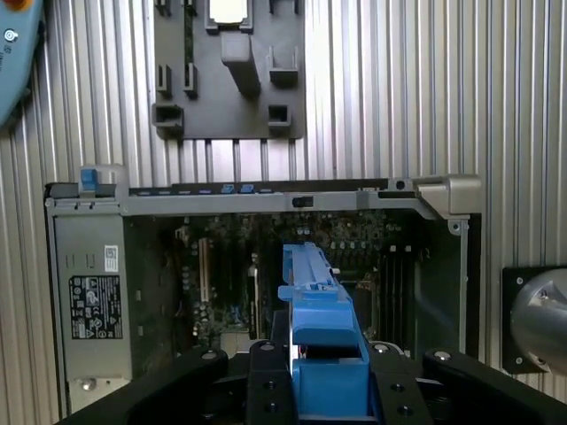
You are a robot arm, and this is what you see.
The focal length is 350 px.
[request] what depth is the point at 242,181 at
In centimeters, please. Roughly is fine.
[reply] approx. 48 cm
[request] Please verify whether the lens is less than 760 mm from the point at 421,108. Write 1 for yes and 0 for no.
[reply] 1
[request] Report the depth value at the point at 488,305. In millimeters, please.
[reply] approx. 518 mm
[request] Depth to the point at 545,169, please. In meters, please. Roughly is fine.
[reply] approx. 0.49 m
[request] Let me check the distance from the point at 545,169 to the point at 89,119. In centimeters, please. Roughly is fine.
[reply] approx. 65 cm
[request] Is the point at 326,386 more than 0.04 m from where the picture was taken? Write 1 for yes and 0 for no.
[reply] 1
